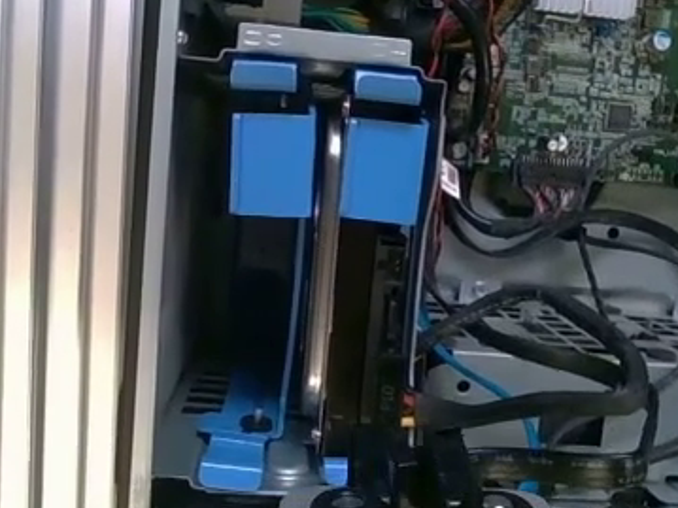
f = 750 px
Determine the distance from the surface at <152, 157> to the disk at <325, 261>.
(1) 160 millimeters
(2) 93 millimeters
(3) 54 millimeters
3
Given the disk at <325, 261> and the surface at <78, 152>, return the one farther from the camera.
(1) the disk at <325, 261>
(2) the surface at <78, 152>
2
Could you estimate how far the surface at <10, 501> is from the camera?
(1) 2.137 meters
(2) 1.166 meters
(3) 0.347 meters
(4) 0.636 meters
3
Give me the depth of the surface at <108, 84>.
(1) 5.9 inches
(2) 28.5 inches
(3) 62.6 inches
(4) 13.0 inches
4
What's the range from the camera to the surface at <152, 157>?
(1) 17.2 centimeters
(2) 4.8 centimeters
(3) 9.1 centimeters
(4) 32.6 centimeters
1
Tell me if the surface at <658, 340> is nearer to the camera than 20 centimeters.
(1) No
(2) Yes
1
